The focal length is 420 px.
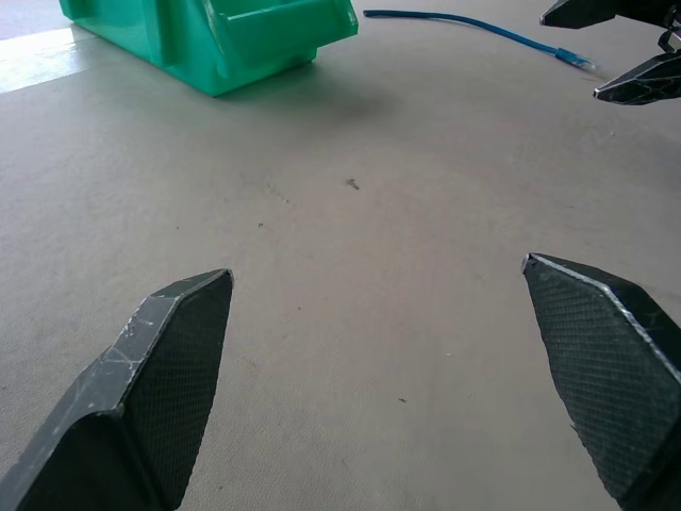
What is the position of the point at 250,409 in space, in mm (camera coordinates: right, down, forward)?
(-26, 44, 120)

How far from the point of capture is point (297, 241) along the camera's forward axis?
172 mm

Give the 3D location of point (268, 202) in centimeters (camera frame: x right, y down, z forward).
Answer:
(-3.2, -2.4, 18.7)

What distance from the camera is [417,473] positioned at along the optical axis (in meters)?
0.114

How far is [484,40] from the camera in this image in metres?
0.396

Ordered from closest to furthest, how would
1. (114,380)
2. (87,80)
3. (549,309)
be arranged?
1. (114,380)
2. (549,309)
3. (87,80)

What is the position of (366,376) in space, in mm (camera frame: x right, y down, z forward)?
(8, 38, 133)

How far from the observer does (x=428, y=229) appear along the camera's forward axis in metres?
0.189

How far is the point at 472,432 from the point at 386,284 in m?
0.060

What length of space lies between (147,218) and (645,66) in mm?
264

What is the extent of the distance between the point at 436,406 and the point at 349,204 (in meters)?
0.099

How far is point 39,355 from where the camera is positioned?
12.2cm

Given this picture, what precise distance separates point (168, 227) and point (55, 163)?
0.068 metres

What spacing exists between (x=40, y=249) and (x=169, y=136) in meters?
0.088

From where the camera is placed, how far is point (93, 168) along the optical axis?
18.6 centimetres

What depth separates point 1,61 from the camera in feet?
0.793

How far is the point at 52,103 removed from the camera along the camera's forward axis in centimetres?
21.9

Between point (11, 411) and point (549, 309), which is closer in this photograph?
point (549, 309)

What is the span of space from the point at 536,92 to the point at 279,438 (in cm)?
32.4

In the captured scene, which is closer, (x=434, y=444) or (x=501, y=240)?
(x=434, y=444)

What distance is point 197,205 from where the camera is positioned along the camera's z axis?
0.584 ft

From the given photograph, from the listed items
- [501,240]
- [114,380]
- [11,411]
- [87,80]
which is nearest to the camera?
[114,380]
